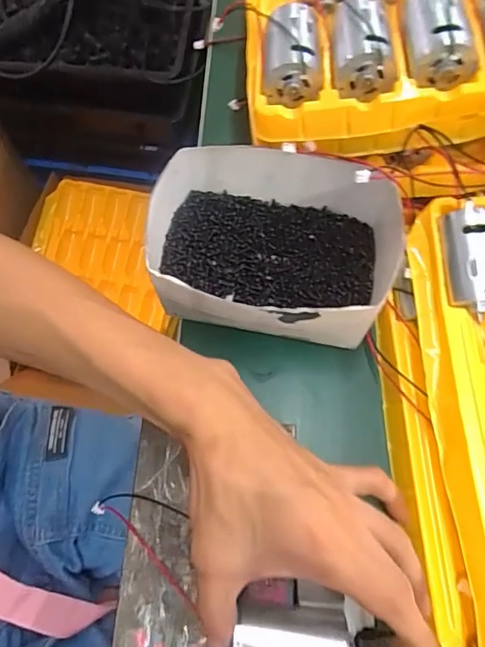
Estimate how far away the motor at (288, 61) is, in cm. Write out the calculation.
Edge pixels: (292, 2), (292, 107)
Physical size ≈ 6.4 cm
Size in the image = 107 - 2 = 105 px
Focal length ≈ 490 px
Depth = focal length · physical size / size in the image = 490 · 6.4 / 105 = 29.9 cm
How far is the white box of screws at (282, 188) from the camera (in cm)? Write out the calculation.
Edge pixels: (143, 246), (405, 246)
Physical size ≈ 17.4 cm
Size in the image = 405 - 143 = 262 px
Depth = focal length · physical size / size in the image = 490 · 17.4 / 262 = 32.5 cm
